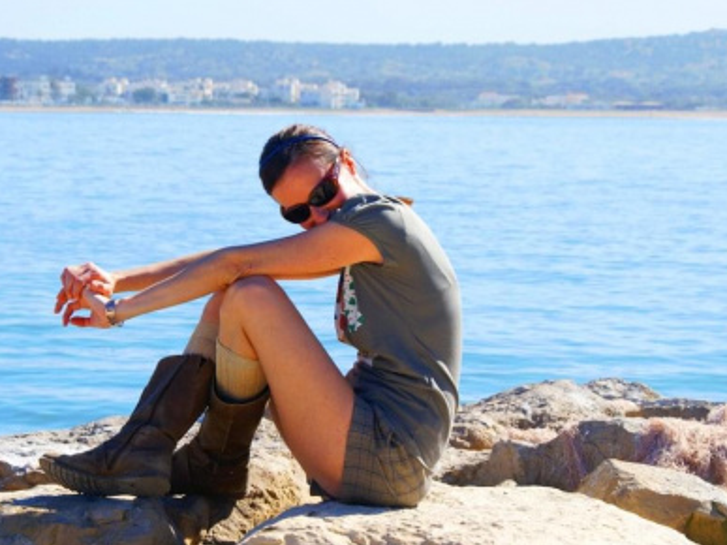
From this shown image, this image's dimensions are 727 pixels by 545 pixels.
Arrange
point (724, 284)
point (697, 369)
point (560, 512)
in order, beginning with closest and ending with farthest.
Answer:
1. point (560, 512)
2. point (697, 369)
3. point (724, 284)

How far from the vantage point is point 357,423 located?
4.00 meters

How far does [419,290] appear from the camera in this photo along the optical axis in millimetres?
4051

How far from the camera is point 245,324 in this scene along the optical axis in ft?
13.2

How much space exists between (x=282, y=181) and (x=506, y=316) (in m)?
11.4

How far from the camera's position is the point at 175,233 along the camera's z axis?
941 inches

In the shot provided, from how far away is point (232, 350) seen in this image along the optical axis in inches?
161

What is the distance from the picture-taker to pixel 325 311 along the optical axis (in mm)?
14583

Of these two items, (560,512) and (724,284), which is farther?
(724,284)

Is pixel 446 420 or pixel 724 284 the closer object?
pixel 446 420

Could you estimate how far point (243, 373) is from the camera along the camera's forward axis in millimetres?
4128

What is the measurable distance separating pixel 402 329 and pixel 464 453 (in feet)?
5.18

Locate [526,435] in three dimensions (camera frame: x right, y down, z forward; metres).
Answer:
(0.61, 0.61, 5.93)

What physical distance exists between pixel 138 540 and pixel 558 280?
577 inches

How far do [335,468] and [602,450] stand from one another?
155cm

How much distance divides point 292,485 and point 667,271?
1563cm

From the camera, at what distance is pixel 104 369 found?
39.9ft

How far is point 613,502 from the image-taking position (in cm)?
438

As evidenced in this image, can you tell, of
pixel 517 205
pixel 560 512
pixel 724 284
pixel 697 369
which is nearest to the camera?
pixel 560 512

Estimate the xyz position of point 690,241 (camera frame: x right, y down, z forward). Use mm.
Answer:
(5018, -476, 24347)

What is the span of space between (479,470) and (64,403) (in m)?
6.07

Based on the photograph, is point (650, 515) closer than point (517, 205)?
Yes

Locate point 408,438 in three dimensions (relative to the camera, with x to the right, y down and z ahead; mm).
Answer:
(114, 421, 3981)
